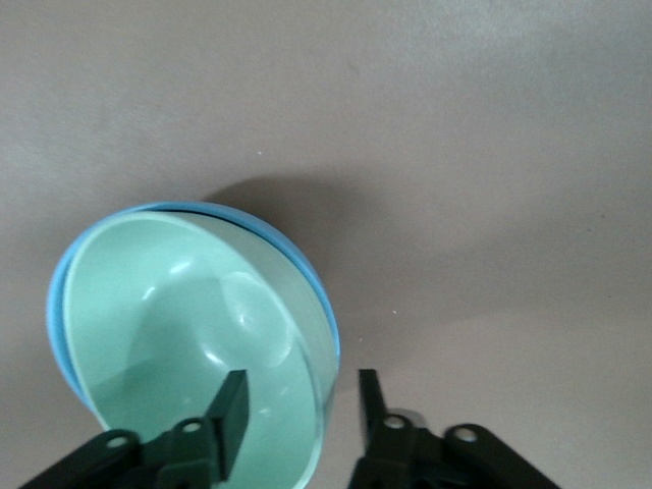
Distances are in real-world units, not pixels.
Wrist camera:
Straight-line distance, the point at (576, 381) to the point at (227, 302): 208 mm.
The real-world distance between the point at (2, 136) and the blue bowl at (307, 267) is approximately 184 mm.
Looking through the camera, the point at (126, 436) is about 109 mm away.
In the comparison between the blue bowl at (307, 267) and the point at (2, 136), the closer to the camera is the blue bowl at (307, 267).
